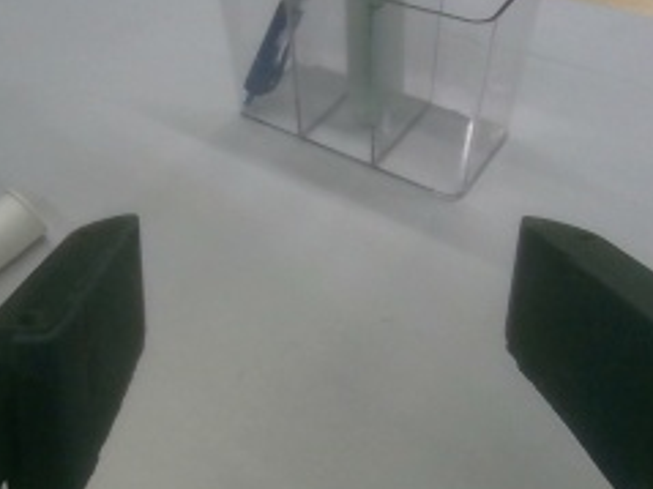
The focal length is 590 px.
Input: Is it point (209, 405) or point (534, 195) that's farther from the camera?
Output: Point (534, 195).
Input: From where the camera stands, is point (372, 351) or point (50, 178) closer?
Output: Point (372, 351).
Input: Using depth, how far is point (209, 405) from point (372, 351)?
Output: Around 6.2 cm.
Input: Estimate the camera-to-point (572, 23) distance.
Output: Around 35.6 cm.
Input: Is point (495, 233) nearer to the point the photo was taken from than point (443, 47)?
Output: No.
